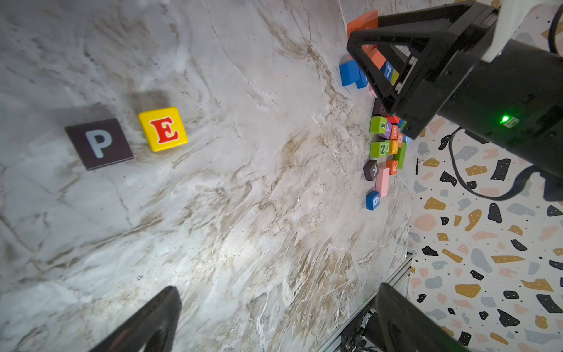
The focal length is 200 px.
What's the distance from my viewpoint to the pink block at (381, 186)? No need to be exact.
17 in
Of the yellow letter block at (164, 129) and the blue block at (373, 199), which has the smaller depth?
the yellow letter block
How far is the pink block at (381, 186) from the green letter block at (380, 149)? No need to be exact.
3 in
